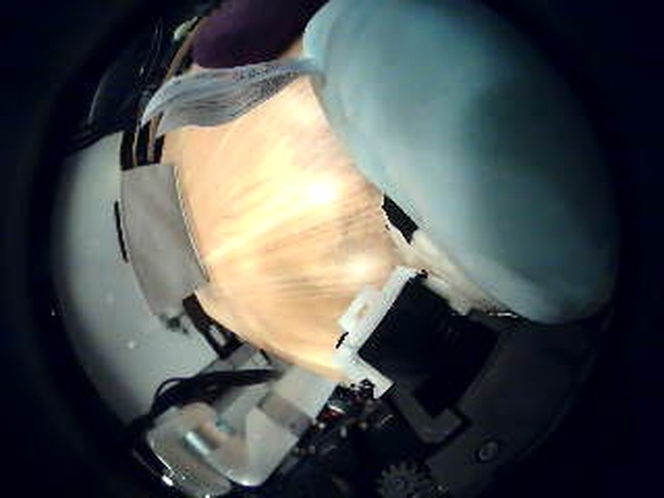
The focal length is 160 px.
Which lies at a shorter distance from the camera: the surface at (239, 169) or the surface at (260, 268)?
A: the surface at (260, 268)
B: the surface at (239, 169)
B
Quick one: how much further out is the surface at (198, 216) than the surface at (229, 216)?
A: 7 cm
B: 10 cm
A
Say the depth of the surface at (254, 179).
A: 12 cm
B: 7 cm
C: 4 cm
D: 20 cm
A
I want to know how far the surface at (283, 171) is from the camera.
A: 17 cm
B: 10 cm
B
